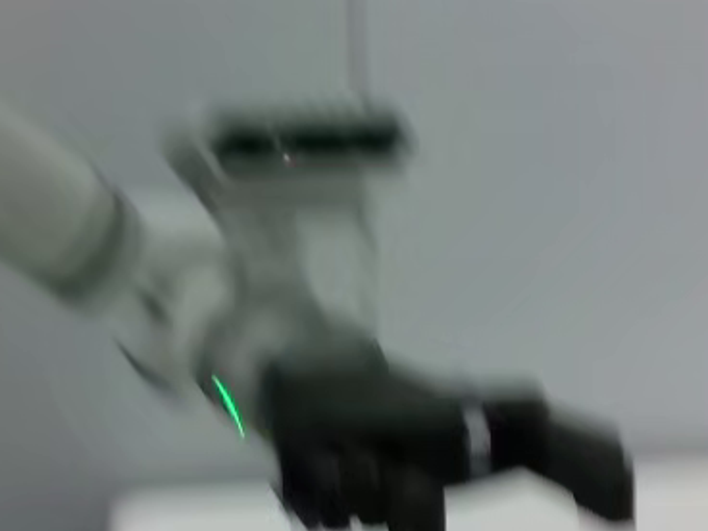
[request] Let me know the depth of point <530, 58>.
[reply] About 79.8 centimeters
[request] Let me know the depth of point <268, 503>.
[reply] About 79.3 centimeters
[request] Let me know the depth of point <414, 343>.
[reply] About 82.3 centimeters
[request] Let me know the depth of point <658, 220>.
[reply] About 83.4 centimeters
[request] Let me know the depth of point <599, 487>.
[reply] About 49.3 centimeters
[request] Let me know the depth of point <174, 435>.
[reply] About 79.5 centimeters
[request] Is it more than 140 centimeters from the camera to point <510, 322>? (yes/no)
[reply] No
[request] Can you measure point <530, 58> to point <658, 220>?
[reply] About 14.9 centimeters
